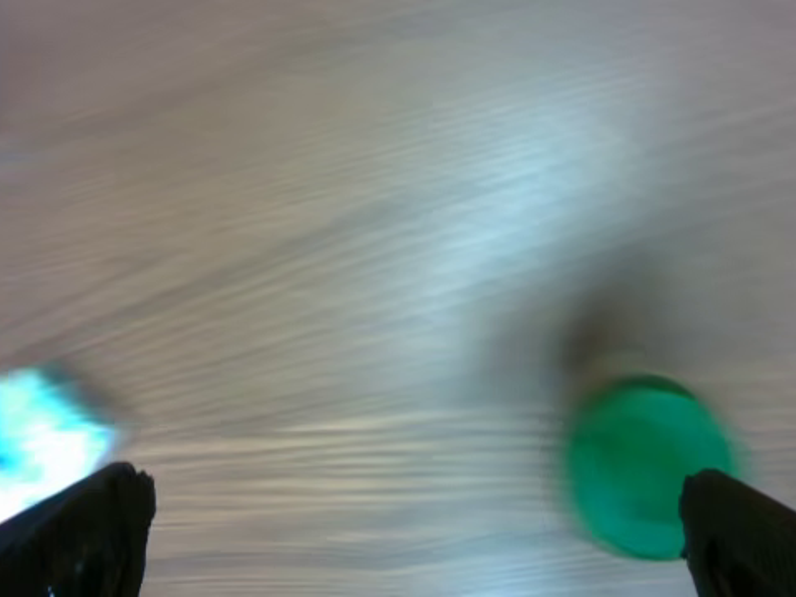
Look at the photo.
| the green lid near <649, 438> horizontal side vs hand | Right |
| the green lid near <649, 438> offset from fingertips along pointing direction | 87 millimeters |
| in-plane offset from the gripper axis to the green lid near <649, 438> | Right by 81 millimeters / down by 58 millimeters |
